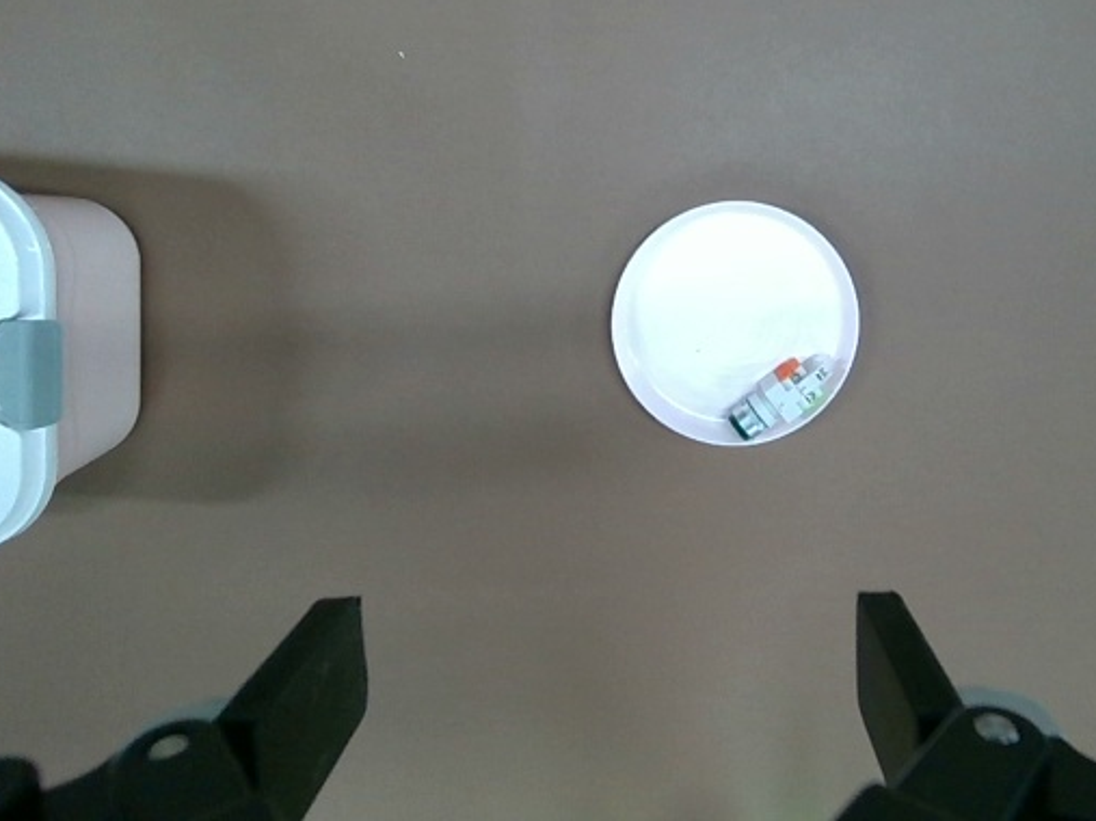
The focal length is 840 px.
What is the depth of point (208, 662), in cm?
67.5
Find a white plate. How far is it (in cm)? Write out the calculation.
Location: (736, 286)
Endpoints: (612, 322), (857, 322)
Size in pixels = 857 - 612 = 245 px
Real size: about 18.3 cm
Distance from the camera = focal length * real size / size in pixels = 840 * 18.3 / 245 = 62.7 cm
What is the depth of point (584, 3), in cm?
61.0
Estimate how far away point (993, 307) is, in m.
0.637
